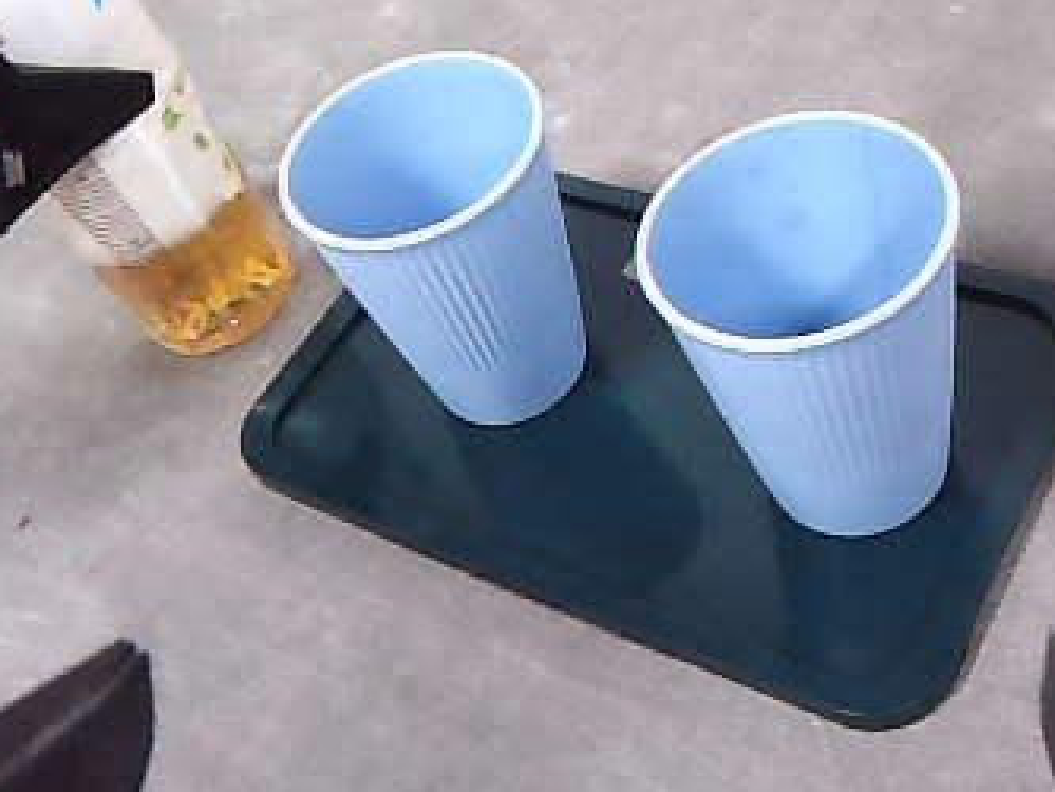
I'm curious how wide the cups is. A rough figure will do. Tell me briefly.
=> To grasp the cups, the gripper must open about 0.07 m.
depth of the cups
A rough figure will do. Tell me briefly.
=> The distance between the lens and the cups is 0.41 m.
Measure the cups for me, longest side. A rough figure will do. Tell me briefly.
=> Taking its longest dimension, the cups measures about 0.12 m.
